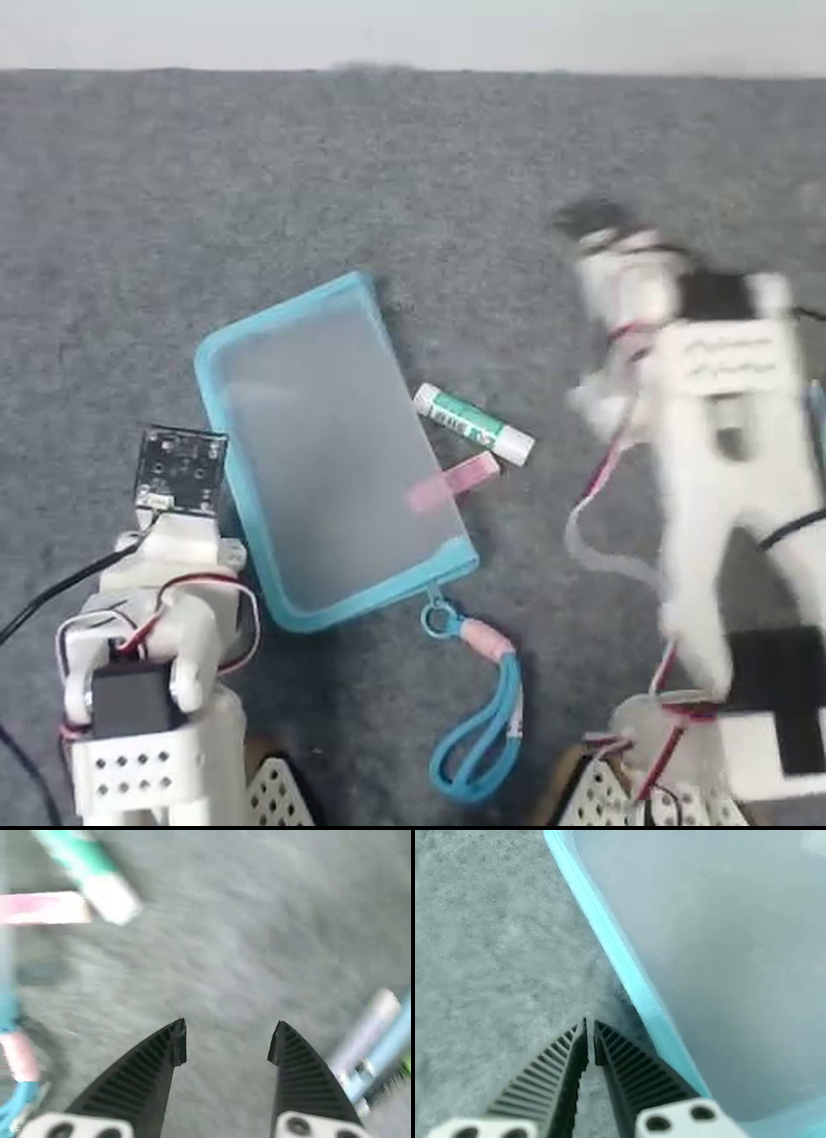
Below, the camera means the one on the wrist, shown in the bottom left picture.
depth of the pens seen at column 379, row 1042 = 21.1 cm
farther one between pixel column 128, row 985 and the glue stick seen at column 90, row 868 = pixel column 128, row 985
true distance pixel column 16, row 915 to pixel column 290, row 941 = 16.8 cm
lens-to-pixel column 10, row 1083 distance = 22.0 cm
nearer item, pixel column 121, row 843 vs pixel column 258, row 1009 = pixel column 121, row 843
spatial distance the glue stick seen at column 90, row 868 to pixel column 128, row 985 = 7.4 cm
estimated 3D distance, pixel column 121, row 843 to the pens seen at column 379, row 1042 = 21.7 cm
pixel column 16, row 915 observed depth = 17.2 cm
